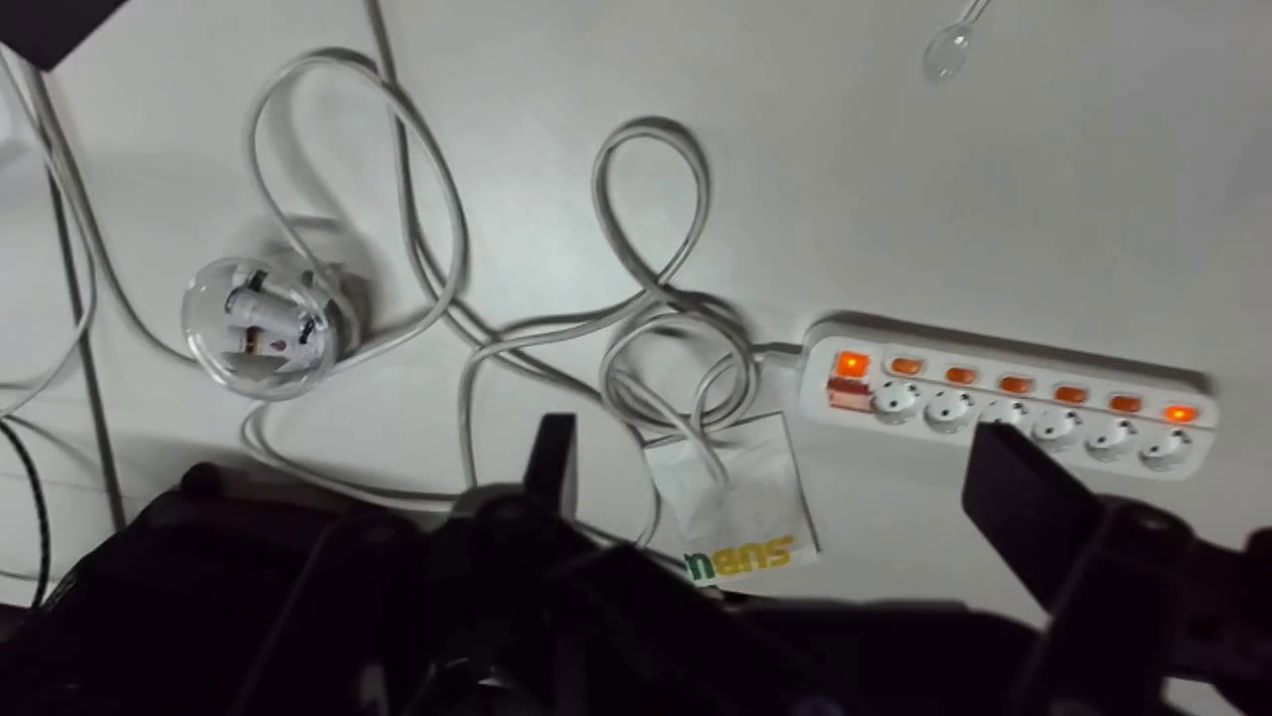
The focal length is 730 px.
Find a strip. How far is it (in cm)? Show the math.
Pixel: (816, 389)
Endpoints: (804, 362), (1216, 434)
Size in pixels = √((1216 − 804)² + (434 − 362)²) = 418 px
Actual size ≈ 32.0 cm
Depth = focal length × actual size ÷ size in pixels = 730 × 32.0 ÷ 418 = 55.9 cm
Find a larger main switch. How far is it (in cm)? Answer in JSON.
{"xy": [853, 363], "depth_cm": 56.9}
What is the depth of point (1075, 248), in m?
0.555
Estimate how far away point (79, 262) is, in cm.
63.4
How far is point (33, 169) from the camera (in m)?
0.604
